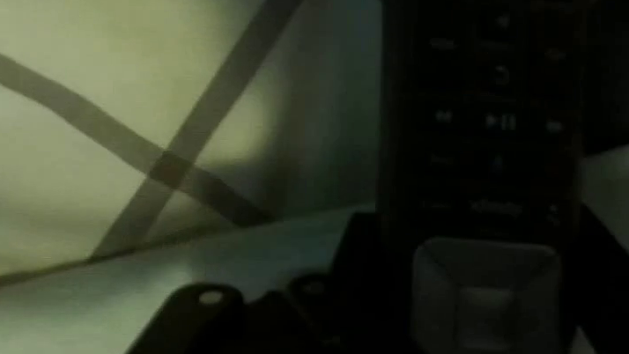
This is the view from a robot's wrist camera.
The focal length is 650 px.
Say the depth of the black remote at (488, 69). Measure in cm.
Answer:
14
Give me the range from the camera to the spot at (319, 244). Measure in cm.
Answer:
17
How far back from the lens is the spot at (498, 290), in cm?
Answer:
14
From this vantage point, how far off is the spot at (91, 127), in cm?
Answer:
19
